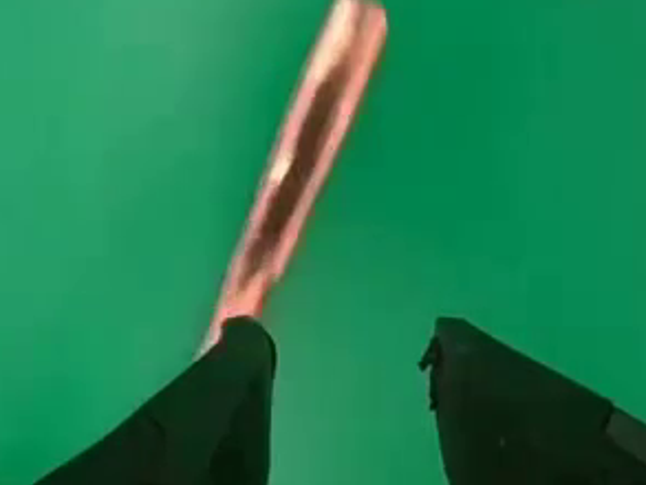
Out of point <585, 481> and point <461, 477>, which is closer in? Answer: point <585, 481>
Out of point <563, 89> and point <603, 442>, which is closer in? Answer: point <603, 442>
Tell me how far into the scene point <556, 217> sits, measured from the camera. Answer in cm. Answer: roughly 20.7 cm
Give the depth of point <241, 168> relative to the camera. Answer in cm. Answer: roughly 19.9 cm
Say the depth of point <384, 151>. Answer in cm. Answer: roughly 19.9 cm
